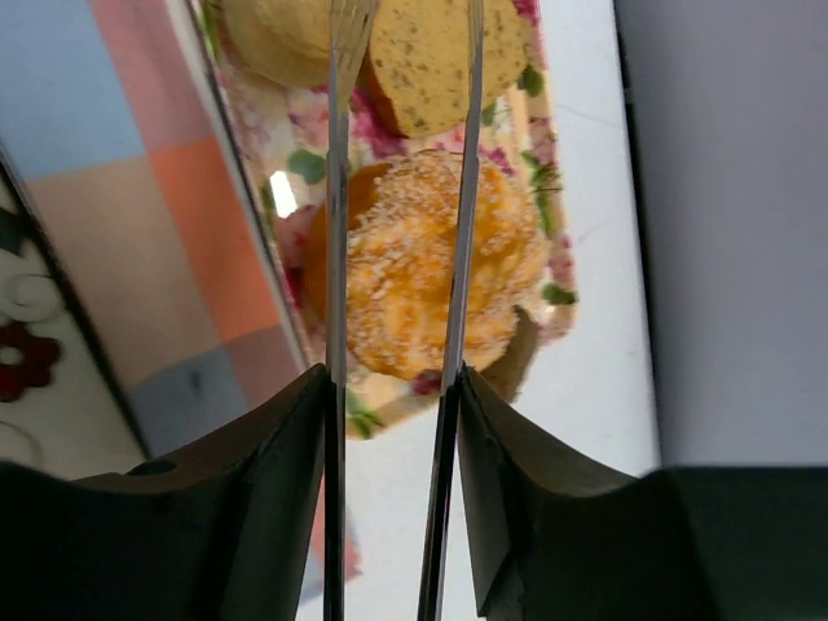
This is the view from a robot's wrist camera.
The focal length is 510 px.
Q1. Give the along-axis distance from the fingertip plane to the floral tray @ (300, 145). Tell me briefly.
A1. 0.168 meters.

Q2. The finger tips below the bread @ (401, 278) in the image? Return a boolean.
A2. True.

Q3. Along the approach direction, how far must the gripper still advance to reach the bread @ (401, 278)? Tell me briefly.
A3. 0.086 meters along the approach axis.

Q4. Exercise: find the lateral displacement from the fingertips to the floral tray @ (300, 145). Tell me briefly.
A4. Should be 0.058 meters left.

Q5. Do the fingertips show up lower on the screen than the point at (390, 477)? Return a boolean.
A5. False.

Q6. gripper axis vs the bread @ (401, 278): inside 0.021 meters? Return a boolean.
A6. False

